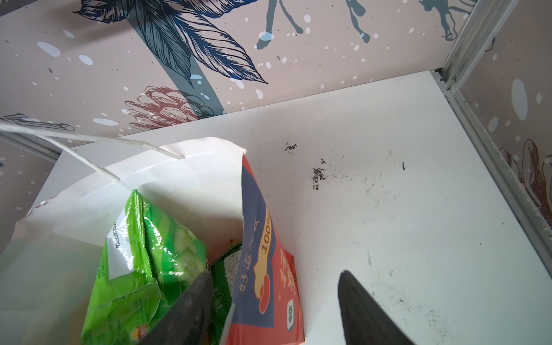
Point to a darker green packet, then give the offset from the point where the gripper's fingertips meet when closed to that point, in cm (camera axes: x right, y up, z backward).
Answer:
(222,269), offset (-7.7, -8.8, -19.3)

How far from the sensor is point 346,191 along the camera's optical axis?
0.369m

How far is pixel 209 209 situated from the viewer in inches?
10.08

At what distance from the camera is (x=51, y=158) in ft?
2.181

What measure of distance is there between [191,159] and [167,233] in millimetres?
80

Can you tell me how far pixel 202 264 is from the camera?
22.4 centimetres

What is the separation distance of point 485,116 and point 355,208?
1.108 ft

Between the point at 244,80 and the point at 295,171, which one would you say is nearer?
the point at 295,171

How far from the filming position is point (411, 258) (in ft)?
0.984

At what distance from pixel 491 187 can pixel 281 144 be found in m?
0.375

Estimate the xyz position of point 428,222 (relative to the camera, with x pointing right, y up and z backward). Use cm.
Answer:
(25.0, -8.1, -31.5)

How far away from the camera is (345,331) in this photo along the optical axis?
0.279 ft

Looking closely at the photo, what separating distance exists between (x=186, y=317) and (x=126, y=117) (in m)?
0.675

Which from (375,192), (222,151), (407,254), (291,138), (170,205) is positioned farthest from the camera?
(291,138)

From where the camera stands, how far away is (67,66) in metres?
0.444

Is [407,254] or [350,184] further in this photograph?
[350,184]

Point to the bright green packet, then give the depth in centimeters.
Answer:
(143, 254), 19.2 centimeters

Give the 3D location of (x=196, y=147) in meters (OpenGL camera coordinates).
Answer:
(-0.070, 0.018, -0.174)

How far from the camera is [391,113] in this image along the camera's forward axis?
1.374 ft
